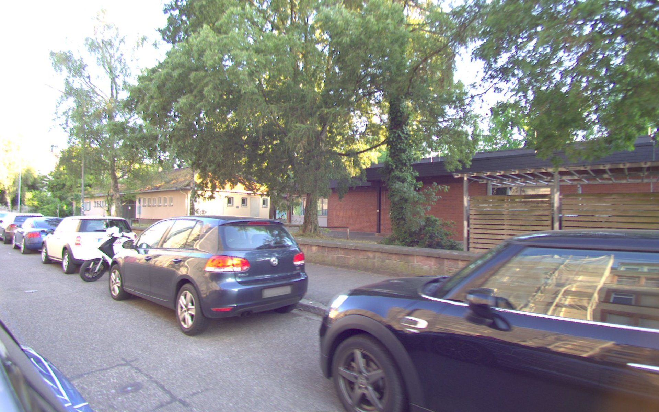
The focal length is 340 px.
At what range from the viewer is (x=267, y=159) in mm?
14082

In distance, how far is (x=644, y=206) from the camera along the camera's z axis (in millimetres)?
6690

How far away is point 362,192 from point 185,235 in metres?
20.6

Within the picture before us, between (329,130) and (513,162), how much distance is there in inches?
350

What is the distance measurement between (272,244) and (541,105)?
15.1ft

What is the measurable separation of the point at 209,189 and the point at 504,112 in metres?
13.0

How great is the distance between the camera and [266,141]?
12048 millimetres

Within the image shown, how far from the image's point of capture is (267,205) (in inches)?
1415

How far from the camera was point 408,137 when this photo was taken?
39.5 feet

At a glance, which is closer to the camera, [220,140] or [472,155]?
[220,140]

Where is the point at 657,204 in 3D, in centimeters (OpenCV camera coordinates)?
(639, 0, 657)

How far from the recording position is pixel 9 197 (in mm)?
53935

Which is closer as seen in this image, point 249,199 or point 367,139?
point 367,139

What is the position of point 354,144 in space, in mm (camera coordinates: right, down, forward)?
(1792, -3569, 20757)

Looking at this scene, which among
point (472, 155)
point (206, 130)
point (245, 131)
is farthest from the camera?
point (472, 155)

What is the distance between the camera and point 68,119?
19.7m

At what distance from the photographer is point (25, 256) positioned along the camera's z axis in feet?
38.6

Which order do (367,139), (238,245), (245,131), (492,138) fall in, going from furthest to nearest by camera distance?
(367,139), (245,131), (492,138), (238,245)

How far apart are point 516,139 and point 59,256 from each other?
45.3 metres

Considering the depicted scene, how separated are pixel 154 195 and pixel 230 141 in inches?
1033

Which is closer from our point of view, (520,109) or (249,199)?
(520,109)

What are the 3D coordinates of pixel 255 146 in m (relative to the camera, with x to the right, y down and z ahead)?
(-2.53, -2.09, 12.52)

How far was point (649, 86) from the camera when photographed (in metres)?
4.66
